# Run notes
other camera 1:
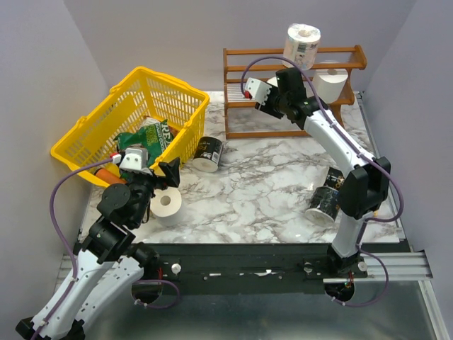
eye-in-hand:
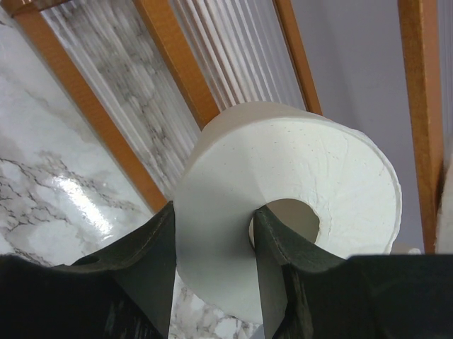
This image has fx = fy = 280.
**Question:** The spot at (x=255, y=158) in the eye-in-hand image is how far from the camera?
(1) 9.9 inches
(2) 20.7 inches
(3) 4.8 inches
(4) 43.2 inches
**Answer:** (3) 4.8 inches

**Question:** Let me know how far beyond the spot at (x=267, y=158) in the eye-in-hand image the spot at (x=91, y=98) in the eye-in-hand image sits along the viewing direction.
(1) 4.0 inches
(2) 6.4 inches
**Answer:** (2) 6.4 inches

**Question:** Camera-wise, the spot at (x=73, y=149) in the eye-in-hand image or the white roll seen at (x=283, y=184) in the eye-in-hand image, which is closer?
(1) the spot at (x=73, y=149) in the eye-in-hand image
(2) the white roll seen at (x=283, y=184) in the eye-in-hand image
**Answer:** (2) the white roll seen at (x=283, y=184) in the eye-in-hand image

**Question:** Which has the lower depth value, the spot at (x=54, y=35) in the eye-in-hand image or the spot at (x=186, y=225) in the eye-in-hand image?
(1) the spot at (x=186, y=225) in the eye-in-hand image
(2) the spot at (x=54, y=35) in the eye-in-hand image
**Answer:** (1) the spot at (x=186, y=225) in the eye-in-hand image

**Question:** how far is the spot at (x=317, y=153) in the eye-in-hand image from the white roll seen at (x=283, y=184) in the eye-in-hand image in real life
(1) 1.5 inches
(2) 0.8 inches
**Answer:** (2) 0.8 inches

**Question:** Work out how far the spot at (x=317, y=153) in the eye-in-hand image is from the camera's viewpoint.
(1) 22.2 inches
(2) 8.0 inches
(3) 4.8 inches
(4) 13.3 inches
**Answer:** (3) 4.8 inches

